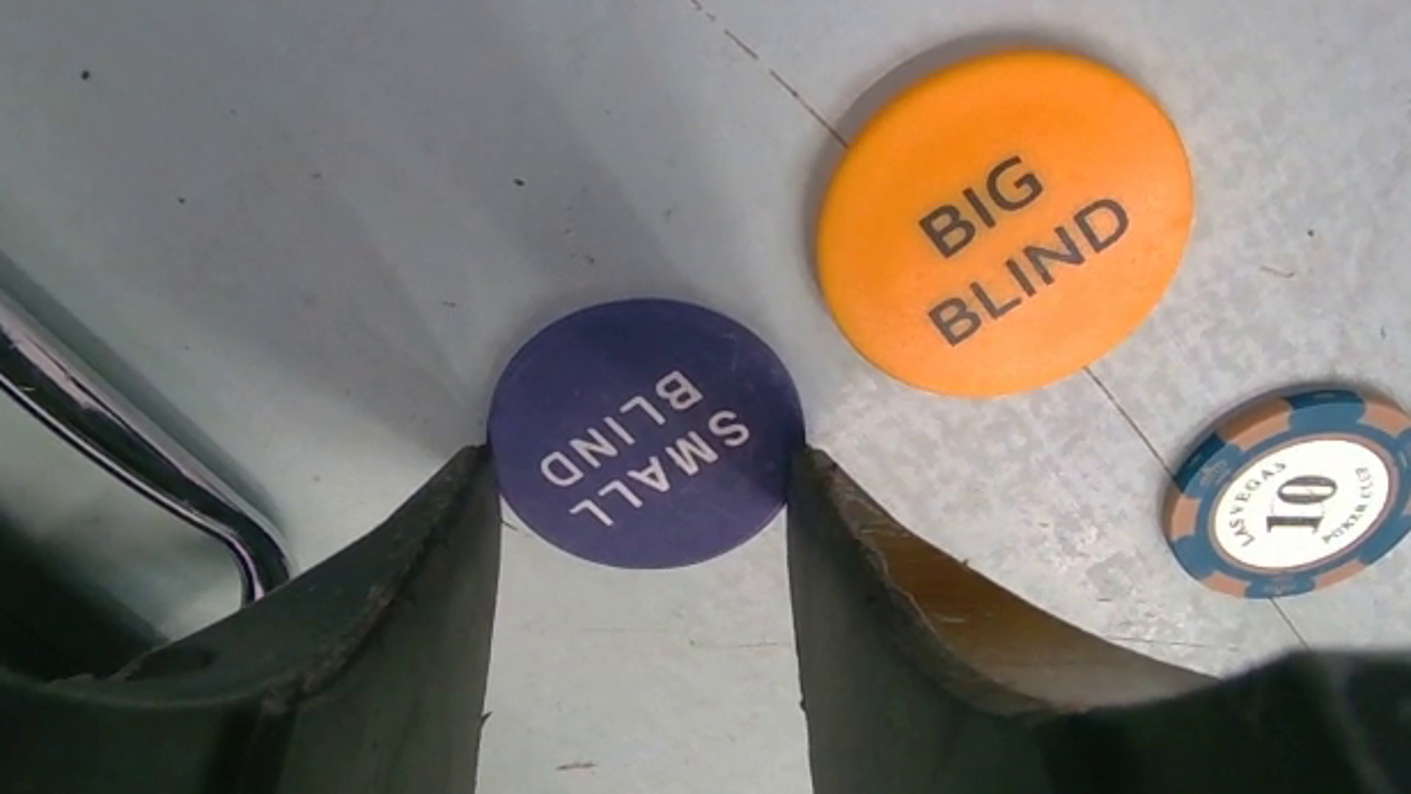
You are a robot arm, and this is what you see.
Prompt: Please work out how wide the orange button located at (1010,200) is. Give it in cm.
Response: 4.8cm.

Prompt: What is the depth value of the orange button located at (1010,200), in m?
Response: 0.127m.

